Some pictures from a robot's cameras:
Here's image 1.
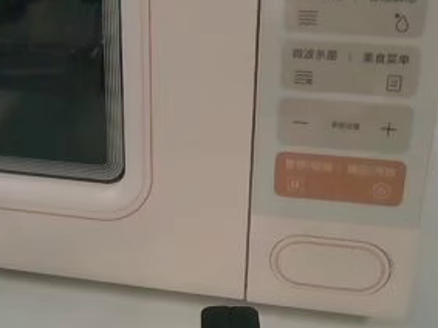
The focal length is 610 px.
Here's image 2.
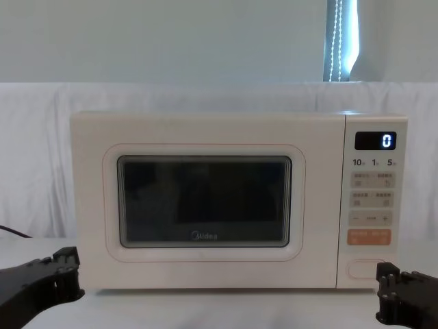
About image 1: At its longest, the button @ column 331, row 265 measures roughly 0.06 meters.
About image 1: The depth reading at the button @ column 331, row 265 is 0.29 meters.
